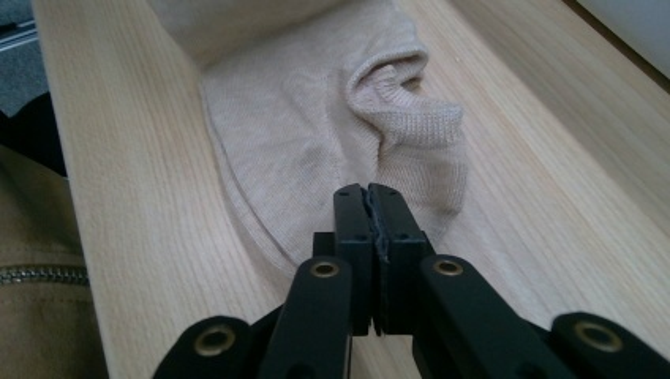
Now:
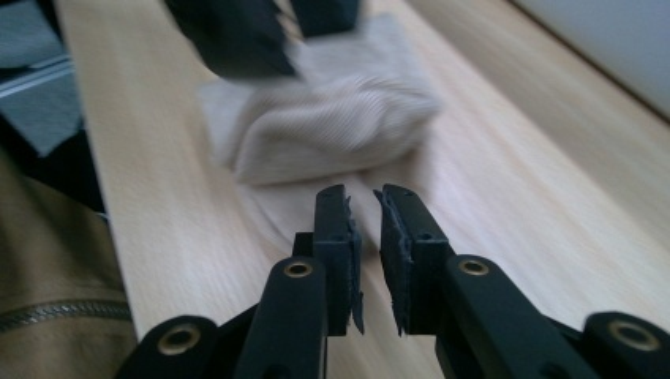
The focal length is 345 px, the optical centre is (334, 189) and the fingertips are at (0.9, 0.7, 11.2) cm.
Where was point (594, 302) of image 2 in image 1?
[590, 298]
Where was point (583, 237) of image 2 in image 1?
[584, 229]
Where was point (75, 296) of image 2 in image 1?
[34, 260]
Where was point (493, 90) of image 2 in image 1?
[500, 64]
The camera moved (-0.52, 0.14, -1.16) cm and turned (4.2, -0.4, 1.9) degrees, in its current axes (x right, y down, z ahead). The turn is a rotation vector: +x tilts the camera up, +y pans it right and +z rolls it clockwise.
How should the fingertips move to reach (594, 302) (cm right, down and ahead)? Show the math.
Match in image 1: (590, 298)
Lens distortion: small
Corrected for the turn = (590, 298) rotated by (-4.2, 0.4, -1.9) degrees = (604, 318)
Shift in y = 318 - 302 = 16 px
Pixels from centre = 318 - 189 = 129 px
Depth = (focal length * move down - pixels from centre * move ahead) / shift = (345 * 0.14 - 129 * (-1.16)) / 16 = (48.3 - (-149.64)) / 16 = 197.94 / 16 = 12.4 cm
Right of the camera ~ 9.5 cm
Down from the camera ~ 4.1 cm
Offset = (right, down, depth) - fingertips = (9.5, 4.1, 12.4) - (0.9, 0.7, 11.2) = (8.6, 3.4, 1.2) cm
Between the fingers? no
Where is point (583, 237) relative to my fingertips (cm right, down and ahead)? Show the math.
Match in image 1: (584, 229)
Lens distortion: small
Corrected for the turn = (584, 229) rotated by (-4.2, 0.4, -1.9) degrees = (592, 247)
Shift in y = 247 - 237 = 10 px
Pixels from centre = 247 - 189 = 58 px
Depth = (focal length * move down - pixels from centre * move ahead) / shift = (345 * 0.14 - 58 * (-1.16)) / 10 = (48.3 - (-67.28)) / 10 = 115.58 / 10 = 11.6 cm
Right of the camera ~ 8.5 cm
Down from the camera ~ 1.7 cm
Offset = (right, down, depth) - fingertips = (8.5, 1.7, 11.6) - (0.9, 0.7, 11.2) = (7.6, 1.0, 0.4) cm
Between the fingers? no
